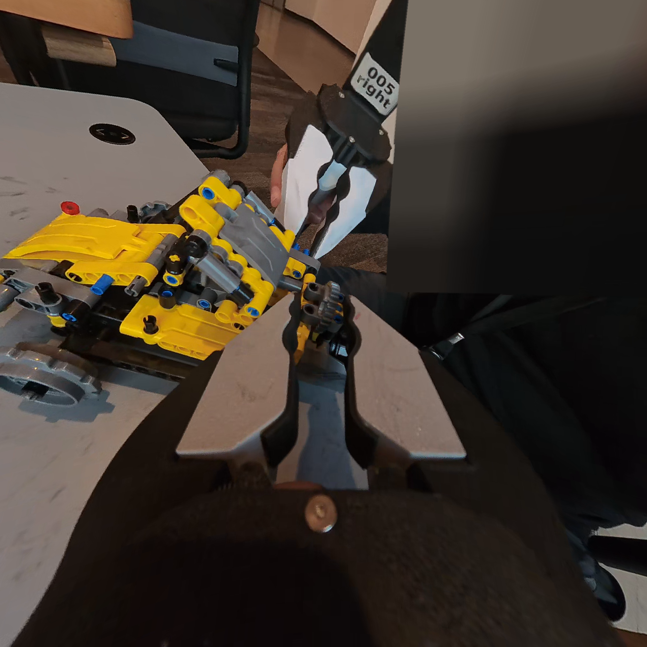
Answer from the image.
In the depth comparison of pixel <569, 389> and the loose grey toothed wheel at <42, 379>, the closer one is the loose grey toothed wheel at <42, 379>.
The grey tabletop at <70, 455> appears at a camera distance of 122 mm.
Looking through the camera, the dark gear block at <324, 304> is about 135 mm away.
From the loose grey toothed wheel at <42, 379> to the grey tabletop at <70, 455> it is 43 mm.
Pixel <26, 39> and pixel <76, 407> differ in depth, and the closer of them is pixel <76, 407>.
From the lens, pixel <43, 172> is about 204 mm away.
